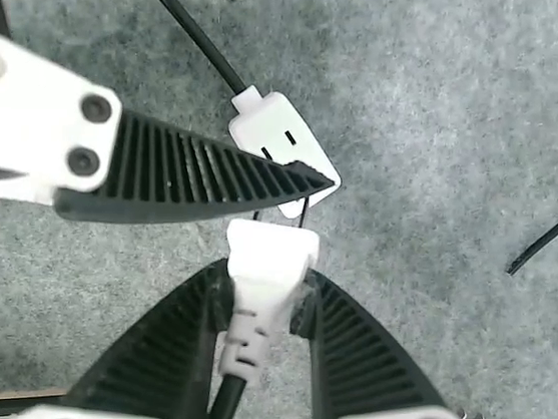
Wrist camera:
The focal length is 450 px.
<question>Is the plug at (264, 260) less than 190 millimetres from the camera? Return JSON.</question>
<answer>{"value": true}</answer>
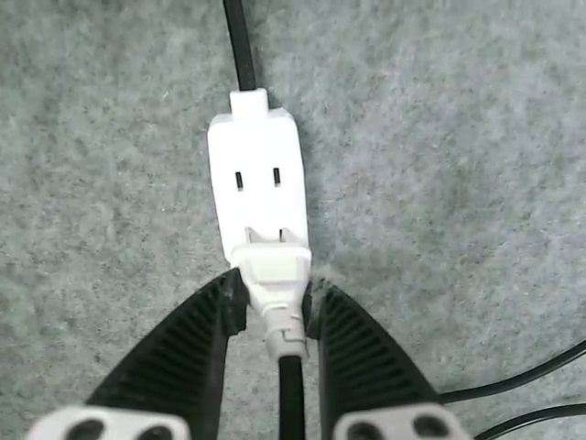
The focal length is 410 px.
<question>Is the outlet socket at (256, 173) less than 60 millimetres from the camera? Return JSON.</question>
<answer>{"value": false}</answer>
